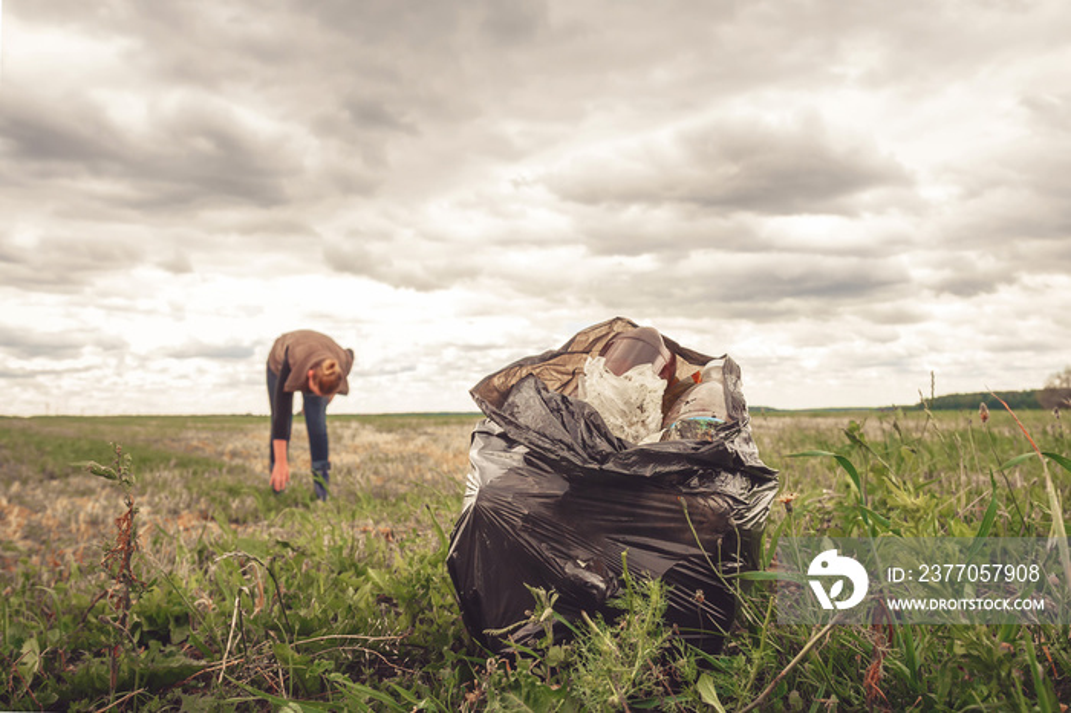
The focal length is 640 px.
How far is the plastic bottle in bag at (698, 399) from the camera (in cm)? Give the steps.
Endpoints: (724, 361), (662, 438)
Real span ~ 37.8 cm
Span in the image = sqrt((724 - 662)**2 + (438 - 361)**2) = 99 px
Depth = focal length * real span / span in the image = 640 * 37.8 / 99 = 244.4 cm
